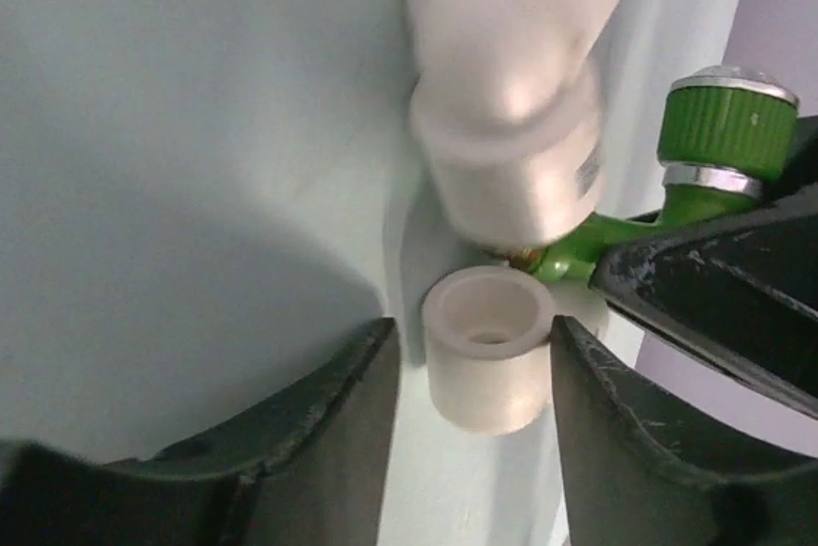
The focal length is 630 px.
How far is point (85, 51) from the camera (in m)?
0.067
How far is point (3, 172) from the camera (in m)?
0.064
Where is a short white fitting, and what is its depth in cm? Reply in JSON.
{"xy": [485, 373], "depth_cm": 14.7}
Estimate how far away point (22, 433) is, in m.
0.076
